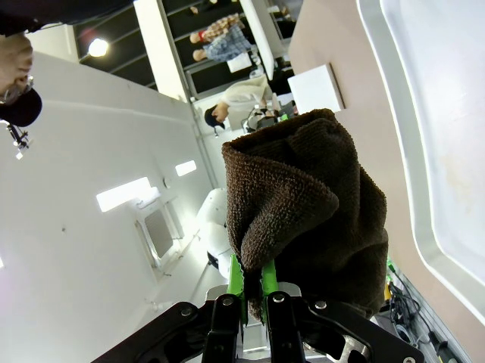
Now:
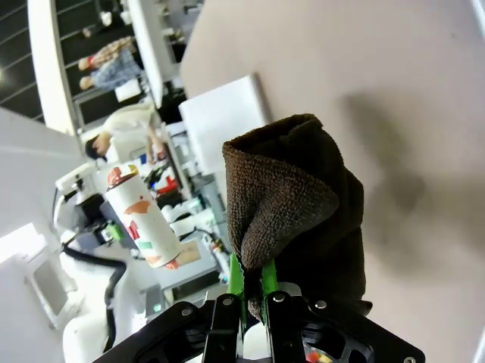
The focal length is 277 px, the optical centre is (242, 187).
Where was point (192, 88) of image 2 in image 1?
[297, 66]
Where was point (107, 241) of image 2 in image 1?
hidden
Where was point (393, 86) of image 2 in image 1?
[373, 73]
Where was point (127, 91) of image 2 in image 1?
[239, 63]
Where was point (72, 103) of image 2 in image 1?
[184, 73]
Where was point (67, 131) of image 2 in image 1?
[181, 98]
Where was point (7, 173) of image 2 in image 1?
[125, 133]
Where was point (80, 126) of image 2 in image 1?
[193, 94]
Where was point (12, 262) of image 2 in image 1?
[126, 206]
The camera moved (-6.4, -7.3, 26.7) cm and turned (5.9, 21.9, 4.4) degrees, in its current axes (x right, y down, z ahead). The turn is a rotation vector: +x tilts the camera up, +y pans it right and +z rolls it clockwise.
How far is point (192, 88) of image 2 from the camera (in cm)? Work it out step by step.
In image 1: (297, 66)
Lens distortion: too large to triangulate
Depth ≈ 67.8 cm
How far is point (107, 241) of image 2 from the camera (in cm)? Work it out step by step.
In image 1: hidden, so can't triangulate
Depth ≈ 39.4 cm
